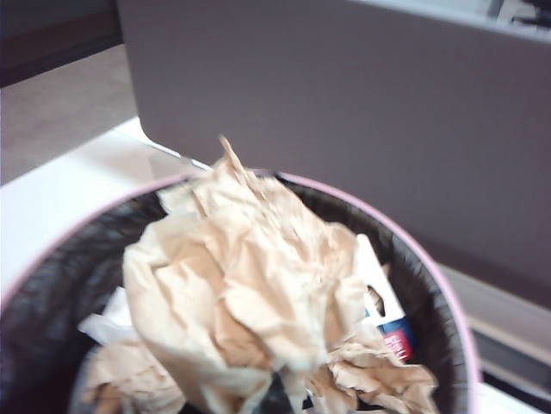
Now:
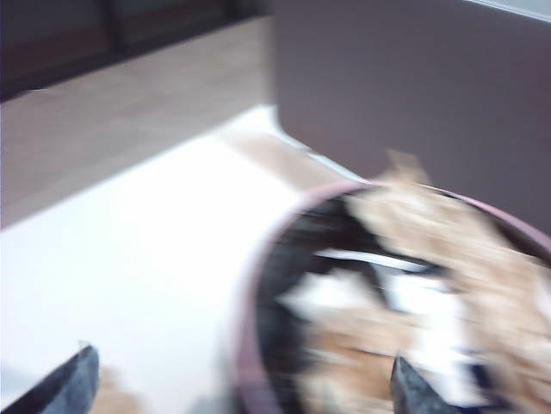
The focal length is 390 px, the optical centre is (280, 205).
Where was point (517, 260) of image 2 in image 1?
[337, 234]
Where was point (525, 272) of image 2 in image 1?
[344, 245]
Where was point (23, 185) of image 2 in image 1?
out of view
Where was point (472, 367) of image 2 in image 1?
hidden
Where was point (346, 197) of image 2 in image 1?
[159, 193]
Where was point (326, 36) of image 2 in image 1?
[175, 31]
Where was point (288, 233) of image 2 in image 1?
[85, 242]
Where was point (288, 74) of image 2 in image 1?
[147, 76]
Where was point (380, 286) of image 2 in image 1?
hidden
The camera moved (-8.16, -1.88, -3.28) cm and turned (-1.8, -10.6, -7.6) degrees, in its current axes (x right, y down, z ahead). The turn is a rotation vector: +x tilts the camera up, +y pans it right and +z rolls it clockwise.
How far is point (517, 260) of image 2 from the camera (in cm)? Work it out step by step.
Match in image 1: (337, 234)
Lens distortion: small
Corrected for the turn = (337, 234) rotated by (1.8, 10.6, 7.6) degrees = (409, 235)
Disparity in x = 409 − 517 = -108 px
Pixels from centre = 409 − 280 = 129 px
Depth = (focal length × move right − pixels from centre × move ahead) ÷ disparity = (390 × (-8.16) − 129 × (-3.28)) ÷ (-108) = (-3182.4 − (-423.12)) ÷ (-108) = -2759.28 ÷ (-108) = 25.5 cm
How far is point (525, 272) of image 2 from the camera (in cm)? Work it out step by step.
Match in image 1: (344, 245)
Lens distortion: small
Corrected for the turn = (344, 245) rotated by (1.8, 10.6, 7.6) degrees = (415, 248)
Disparity in x = 415 − 525 = -110 px
Pixels from centre = 415 − 280 = 135 px
Depth = (focal length × move right − pixels from centre × move ahead) ÷ disparity = (390 × (-8.16) − 135 × (-3.28)) ÷ (-110) = (-3182.4 − (-442.8)) ÷ (-110) = -2739.6 ÷ (-110) = 24.9 cm
